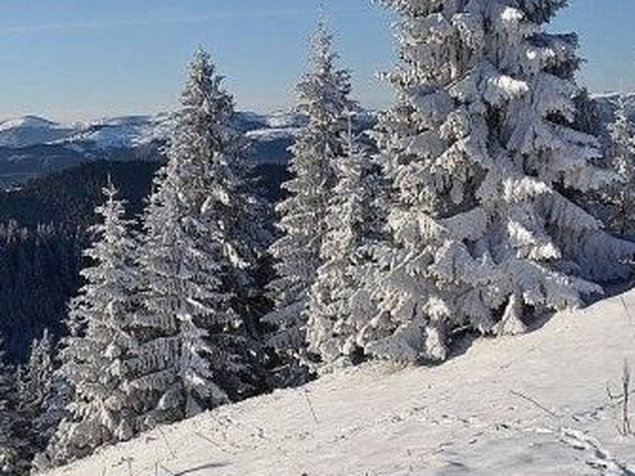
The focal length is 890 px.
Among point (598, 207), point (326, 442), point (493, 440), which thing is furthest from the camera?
point (598, 207)

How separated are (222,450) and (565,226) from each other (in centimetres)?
981

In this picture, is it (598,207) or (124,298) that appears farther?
(124,298)

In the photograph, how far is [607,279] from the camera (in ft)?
71.2

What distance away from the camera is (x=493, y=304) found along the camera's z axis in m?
20.5

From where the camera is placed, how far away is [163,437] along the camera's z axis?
20.1m

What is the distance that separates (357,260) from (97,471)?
10547mm

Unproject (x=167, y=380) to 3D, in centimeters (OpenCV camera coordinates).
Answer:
(-489, 463, 2918)

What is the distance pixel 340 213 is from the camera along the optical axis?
90.2 ft

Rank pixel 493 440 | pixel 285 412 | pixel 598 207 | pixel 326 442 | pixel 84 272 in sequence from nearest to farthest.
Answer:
pixel 493 440, pixel 326 442, pixel 285 412, pixel 598 207, pixel 84 272

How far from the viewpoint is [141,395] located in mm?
29737

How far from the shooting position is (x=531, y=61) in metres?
19.7

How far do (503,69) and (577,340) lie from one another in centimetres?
629

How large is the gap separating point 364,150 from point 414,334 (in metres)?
9.20

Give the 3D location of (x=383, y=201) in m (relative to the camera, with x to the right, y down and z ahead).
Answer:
(1.84, -1.04, 25.85)

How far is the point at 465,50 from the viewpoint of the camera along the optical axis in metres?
20.8

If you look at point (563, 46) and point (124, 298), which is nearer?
point (563, 46)

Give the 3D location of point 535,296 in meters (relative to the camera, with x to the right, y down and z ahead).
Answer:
(4.50, 1.20, 19.69)

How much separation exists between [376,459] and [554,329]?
28.2 feet

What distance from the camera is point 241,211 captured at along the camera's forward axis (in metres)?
32.8

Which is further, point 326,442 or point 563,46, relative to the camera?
point 563,46

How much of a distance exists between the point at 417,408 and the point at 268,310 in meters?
20.1

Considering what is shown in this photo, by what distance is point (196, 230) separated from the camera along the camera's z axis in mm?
30332
